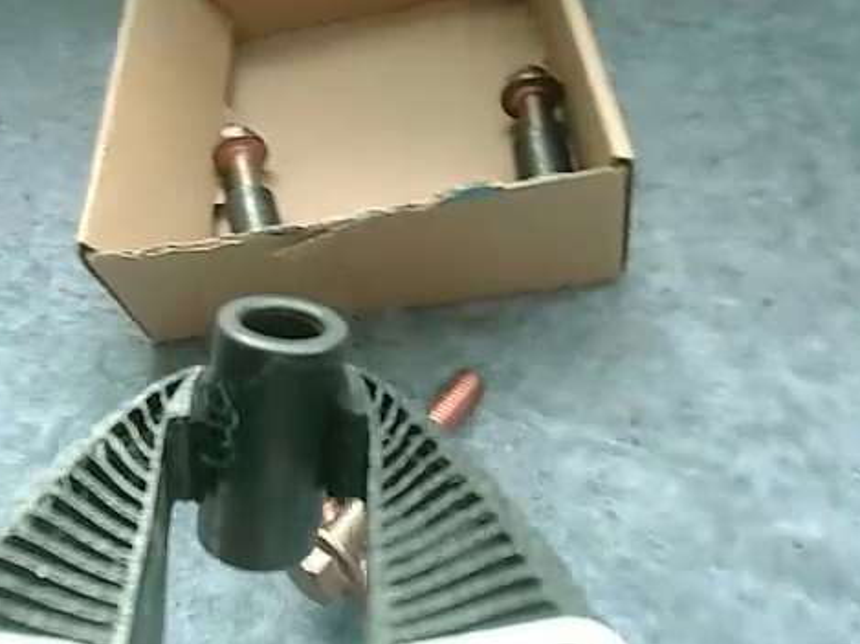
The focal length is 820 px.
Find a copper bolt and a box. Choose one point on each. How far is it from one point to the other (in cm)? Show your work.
Copper bolt: at (332, 571), depth ~ 19.1 cm
Box: at (360, 32), depth ~ 34.7 cm
Gap in the image plane ~ 16.3 cm
Depth gap = 34.7 - 19.1 = 15.6 cm
Total distance = sqrt(gap in the image plane**2 + depth gap**2) = sqrt(16.3**2 + 15.6**2) = 22.6 cm
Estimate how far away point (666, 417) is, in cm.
21.6
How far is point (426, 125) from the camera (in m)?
0.303
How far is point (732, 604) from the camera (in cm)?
18.5
